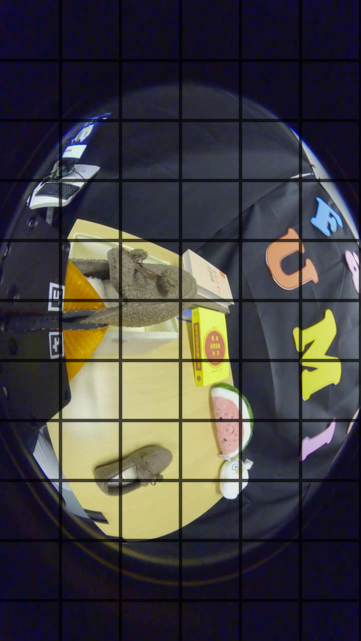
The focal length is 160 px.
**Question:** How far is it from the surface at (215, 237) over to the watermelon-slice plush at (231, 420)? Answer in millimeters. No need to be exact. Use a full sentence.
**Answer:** As the crow flies, the surface at (215, 237) to the watermelon-slice plush at (231, 420) is 1045 millimetres.

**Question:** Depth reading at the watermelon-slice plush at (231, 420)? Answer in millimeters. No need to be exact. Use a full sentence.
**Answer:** From the viewpoint of this photo, the watermelon-slice plush at (231, 420) is 455 millimetres away.

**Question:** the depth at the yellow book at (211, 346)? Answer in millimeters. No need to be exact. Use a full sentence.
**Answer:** The camera depth at the yellow book at (211, 346) is 549 millimetres.

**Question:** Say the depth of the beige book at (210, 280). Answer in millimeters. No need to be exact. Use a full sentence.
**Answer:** The estimated depth of the beige book at (210, 280) from the camera is 594 millimetres.

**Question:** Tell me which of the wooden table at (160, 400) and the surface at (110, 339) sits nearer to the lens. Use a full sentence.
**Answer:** Between the wooden table at (160, 400) and the surface at (110, 339), the one more in the foreground is the surface at (110, 339).

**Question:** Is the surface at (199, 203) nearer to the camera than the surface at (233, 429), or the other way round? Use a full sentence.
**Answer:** Checking the surface at (233, 429) against the surface at (199, 203), the one with less depth is the surface at (233, 429).

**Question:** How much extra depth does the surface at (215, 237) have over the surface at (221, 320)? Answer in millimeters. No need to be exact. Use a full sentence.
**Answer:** The depth gap between the surface at (221, 320) and the farther surface at (215, 237) is 321 millimetres.

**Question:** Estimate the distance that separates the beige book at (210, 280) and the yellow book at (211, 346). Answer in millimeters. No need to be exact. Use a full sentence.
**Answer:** The vector from the beige book at (210, 280) to the yellow book at (211, 346) has a length of 250 millimetres.

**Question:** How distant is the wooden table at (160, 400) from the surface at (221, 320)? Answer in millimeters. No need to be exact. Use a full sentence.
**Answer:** The distance separating the surface at (221, 320) and the wooden table at (160, 400) is roughly 403 millimetres.

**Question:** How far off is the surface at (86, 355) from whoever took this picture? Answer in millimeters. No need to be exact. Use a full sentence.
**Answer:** The z-distance from the camera to the surface at (86, 355) is 100 millimetres.

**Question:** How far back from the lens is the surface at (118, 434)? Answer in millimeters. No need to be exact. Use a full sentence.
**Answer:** The range from the camera to the surface at (118, 434) is 279 millimetres.

